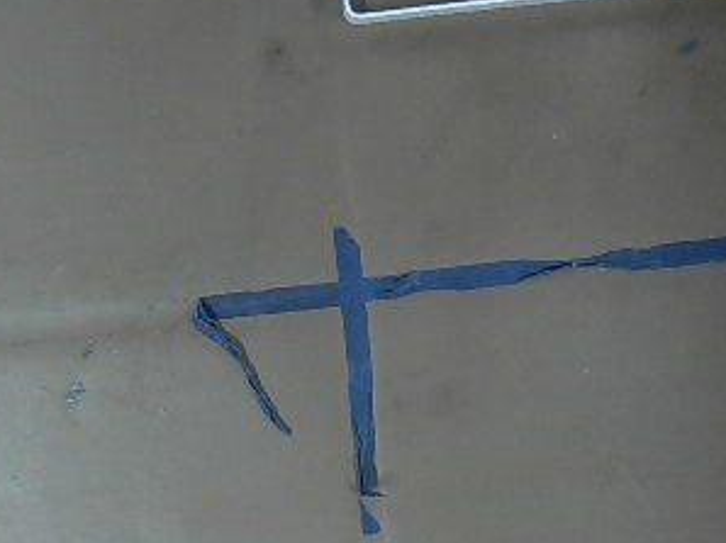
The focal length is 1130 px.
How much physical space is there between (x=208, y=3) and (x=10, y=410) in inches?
7.21

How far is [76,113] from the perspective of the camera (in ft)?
1.488

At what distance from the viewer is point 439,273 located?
0.466 m

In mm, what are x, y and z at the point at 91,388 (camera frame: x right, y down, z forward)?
(-112, 48, 458)

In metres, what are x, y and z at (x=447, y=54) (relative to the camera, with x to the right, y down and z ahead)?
(0.033, -0.086, 0.463)

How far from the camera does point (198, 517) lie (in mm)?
463

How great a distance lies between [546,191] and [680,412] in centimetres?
10.8

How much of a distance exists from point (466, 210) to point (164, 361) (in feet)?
0.451

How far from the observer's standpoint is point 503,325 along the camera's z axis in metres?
0.469

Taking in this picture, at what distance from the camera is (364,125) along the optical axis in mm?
462

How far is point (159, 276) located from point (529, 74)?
169 mm

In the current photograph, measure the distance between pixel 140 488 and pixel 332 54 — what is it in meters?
0.193

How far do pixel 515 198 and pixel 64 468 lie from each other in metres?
0.216

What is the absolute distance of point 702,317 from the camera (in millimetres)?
475

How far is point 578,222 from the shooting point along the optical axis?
469 mm

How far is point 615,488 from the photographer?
0.475 metres

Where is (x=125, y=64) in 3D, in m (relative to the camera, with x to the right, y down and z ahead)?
(-0.095, -0.083, 0.454)

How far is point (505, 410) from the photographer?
47.0cm
